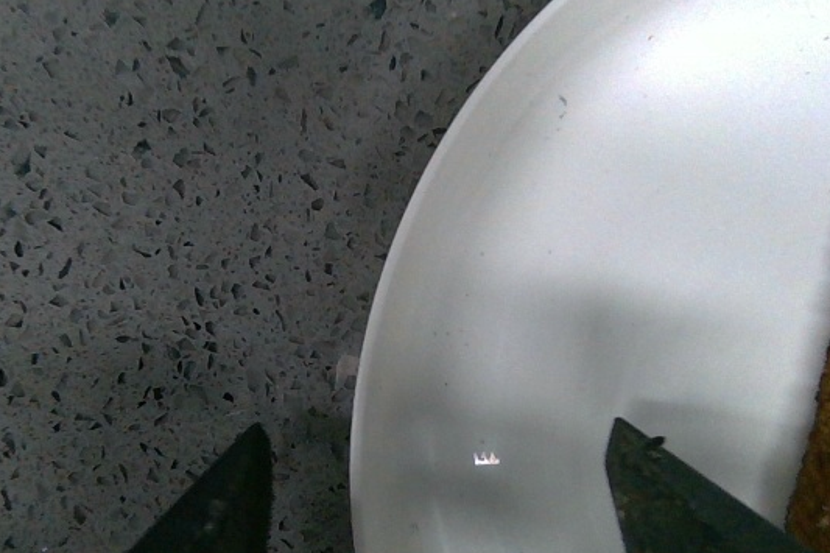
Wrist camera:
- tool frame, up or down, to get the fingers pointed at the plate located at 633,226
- Up
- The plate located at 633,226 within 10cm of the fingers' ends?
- Yes
